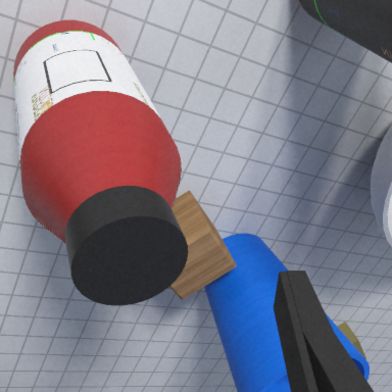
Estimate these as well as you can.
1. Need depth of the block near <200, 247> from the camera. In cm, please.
about 25 centimeters
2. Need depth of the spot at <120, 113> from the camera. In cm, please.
about 14 centimeters
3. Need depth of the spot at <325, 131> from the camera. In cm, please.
about 28 centimeters
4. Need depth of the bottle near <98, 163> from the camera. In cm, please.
about 13 centimeters
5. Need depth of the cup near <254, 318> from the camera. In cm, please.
about 25 centimeters
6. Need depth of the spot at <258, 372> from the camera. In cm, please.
about 23 centimeters
